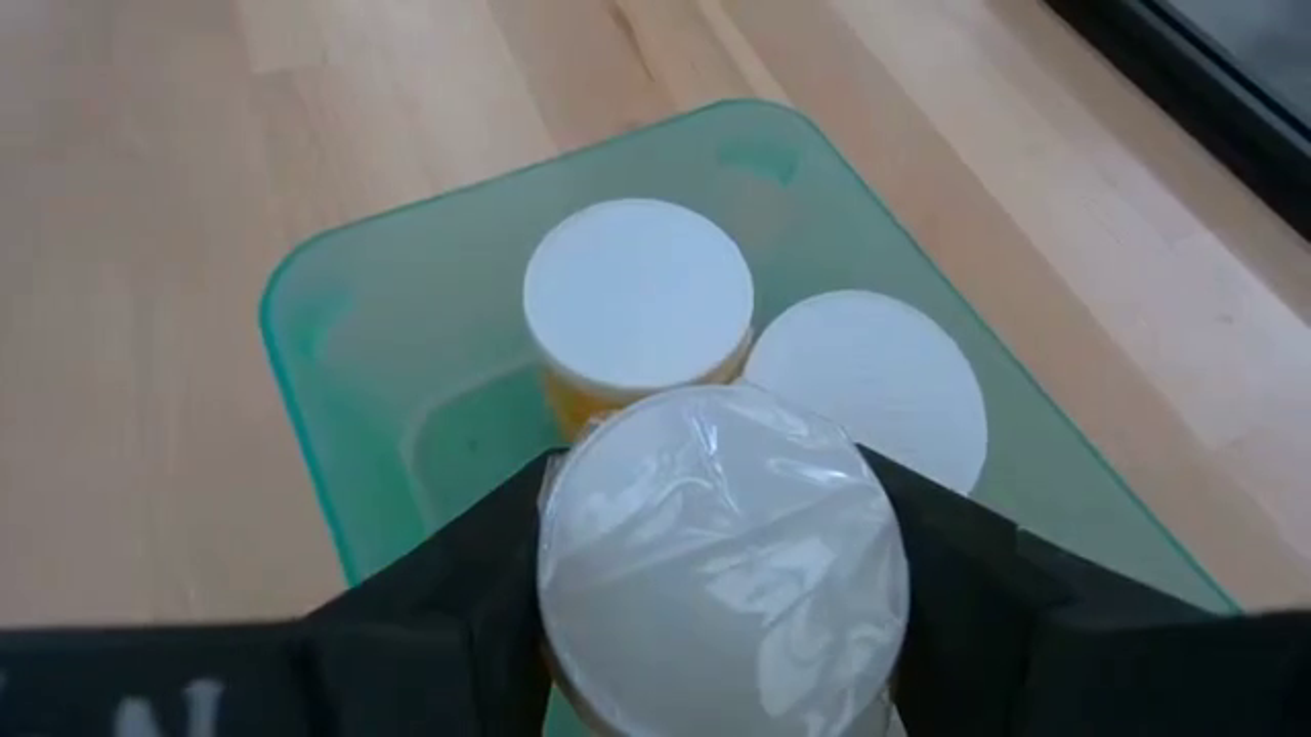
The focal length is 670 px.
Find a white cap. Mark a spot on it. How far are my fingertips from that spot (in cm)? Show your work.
Where the fingertips would meet: pixel (715, 483), depth: about 10.9 cm
White cap: pixel (640, 297), depth: about 12.4 cm
Forward = object depth - fingertip depth = 12.4 - 10.9 = 1.5 cm
Right of the fingertips: about -1.3 cm
Down from the fingertips: about -3.2 cm
Straight-line distance = sqrt(forward^2 + right^2 + down^2) = sqrt(1.5^2 + (-1.3)^2 + (-3.2)^2) = 3.8 cm
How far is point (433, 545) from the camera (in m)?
0.07
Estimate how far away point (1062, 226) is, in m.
0.23
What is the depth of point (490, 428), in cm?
18.3
